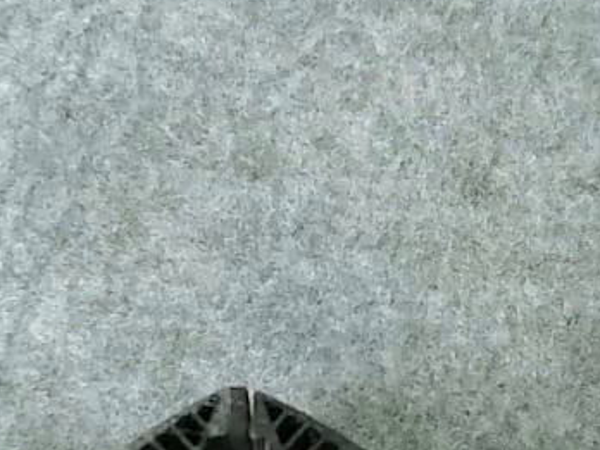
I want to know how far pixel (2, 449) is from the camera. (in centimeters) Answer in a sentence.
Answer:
The camera sees pixel (2, 449) at a depth of 13.8 cm.
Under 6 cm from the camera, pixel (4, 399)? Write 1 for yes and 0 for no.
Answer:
0
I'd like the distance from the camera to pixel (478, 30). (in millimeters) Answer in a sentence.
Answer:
The depth of pixel (478, 30) is 155 mm.
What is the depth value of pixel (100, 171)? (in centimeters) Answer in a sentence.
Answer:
Along the camera's viewing axis, pixel (100, 171) is 15.3 cm out.
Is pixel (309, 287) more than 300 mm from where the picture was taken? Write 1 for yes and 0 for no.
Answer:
0
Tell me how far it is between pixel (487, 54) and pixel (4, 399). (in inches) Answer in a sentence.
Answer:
The vector from pixel (487, 54) to pixel (4, 399) has a length of 4.4 in.
